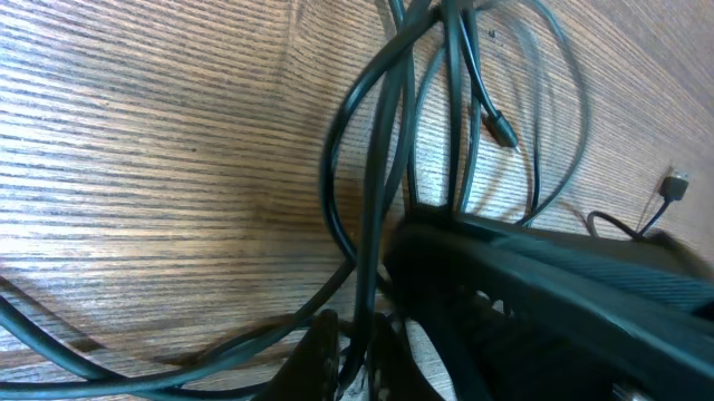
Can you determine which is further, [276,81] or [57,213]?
[276,81]

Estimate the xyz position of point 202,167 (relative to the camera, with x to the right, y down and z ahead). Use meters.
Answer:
(-0.047, -0.010, 0.108)

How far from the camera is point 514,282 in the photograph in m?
0.084

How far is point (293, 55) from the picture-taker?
0.116 m

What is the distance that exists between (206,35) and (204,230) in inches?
2.25

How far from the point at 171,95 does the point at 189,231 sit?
0.040 metres

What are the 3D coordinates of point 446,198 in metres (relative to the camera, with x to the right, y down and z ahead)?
(0.041, -0.001, 0.165)

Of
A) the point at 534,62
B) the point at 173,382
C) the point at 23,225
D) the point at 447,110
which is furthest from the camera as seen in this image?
the point at 534,62

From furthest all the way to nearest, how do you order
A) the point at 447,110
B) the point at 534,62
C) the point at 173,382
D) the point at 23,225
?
1. the point at 534,62
2. the point at 447,110
3. the point at 173,382
4. the point at 23,225

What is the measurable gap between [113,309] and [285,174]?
6.4cm

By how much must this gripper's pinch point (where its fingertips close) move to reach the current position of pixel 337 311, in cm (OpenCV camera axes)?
(-0.7, 1.0, 5.0)

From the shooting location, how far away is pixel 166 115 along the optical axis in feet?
0.330

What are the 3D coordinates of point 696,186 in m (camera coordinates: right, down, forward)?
(0.321, -0.014, 0.339)

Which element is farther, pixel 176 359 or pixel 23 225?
pixel 176 359

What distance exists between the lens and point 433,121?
15.2 centimetres

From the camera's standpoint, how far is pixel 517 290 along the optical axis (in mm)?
84

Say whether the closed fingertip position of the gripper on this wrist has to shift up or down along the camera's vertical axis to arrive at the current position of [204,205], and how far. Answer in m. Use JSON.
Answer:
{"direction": "up", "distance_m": 0.032}

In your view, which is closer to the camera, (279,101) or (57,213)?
(57,213)

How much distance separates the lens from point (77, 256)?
0.096 m

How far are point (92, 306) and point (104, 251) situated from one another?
0.016 m

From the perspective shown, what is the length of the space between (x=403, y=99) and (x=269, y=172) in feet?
0.197

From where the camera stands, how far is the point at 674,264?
0.291ft

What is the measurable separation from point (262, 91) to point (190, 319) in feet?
0.249

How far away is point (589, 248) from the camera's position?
0.293 feet

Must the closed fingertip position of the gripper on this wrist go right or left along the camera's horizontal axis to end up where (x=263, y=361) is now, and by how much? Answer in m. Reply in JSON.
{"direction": "left", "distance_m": 0.033}

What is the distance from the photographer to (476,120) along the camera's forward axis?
0.165m

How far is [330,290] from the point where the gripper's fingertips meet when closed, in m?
0.045
